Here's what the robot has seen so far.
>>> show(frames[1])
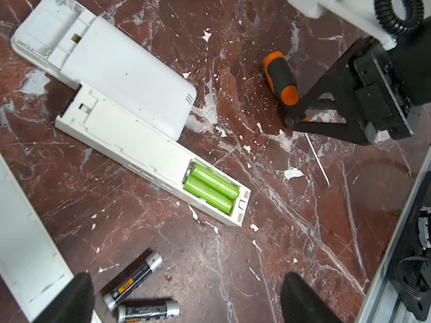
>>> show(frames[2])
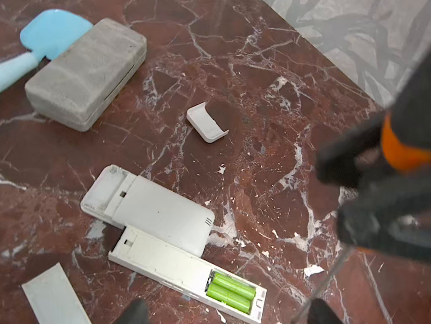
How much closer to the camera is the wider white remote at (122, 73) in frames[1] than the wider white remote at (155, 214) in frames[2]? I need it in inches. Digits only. 3.1
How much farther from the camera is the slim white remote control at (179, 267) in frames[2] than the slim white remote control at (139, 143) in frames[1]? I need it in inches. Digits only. 2.6
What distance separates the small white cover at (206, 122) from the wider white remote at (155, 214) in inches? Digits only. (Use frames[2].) 6.0
